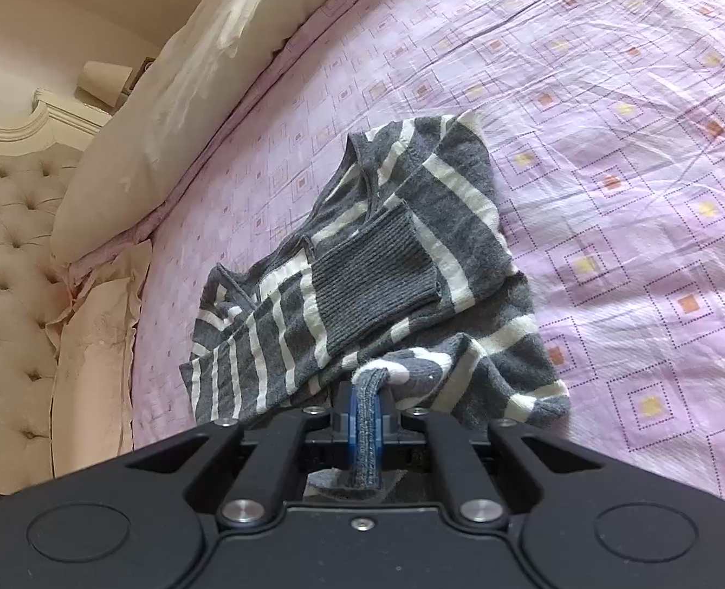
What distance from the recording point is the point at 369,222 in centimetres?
31.0

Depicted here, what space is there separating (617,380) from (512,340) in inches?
2.57

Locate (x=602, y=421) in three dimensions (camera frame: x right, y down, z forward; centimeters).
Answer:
(11.8, 6.2, 16.8)

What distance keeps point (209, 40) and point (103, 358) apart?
664 millimetres

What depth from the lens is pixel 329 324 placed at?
302 millimetres

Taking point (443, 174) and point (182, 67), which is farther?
point (182, 67)

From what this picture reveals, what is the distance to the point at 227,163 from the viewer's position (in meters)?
0.611

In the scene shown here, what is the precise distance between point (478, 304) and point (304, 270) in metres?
0.158

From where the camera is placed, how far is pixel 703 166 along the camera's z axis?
0.155m

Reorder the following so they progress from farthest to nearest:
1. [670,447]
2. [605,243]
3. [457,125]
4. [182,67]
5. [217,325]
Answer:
[182,67], [217,325], [457,125], [605,243], [670,447]

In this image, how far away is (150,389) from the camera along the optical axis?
1.934 ft

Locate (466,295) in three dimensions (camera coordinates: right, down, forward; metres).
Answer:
(0.062, 0.000, 0.239)

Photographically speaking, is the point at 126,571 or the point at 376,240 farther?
the point at 376,240

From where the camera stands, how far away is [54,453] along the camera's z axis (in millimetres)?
719

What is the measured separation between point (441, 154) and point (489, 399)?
0.575 feet

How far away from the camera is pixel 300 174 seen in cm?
43.3

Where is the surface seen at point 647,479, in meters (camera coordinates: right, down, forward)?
(0.052, 0.033, 0.054)

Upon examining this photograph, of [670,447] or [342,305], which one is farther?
[342,305]

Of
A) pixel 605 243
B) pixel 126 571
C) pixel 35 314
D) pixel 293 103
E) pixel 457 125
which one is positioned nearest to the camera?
pixel 126 571

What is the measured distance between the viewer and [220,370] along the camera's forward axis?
400mm

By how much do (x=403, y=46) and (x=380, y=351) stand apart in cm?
32.2

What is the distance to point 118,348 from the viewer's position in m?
0.725

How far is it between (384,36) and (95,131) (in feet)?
4.725
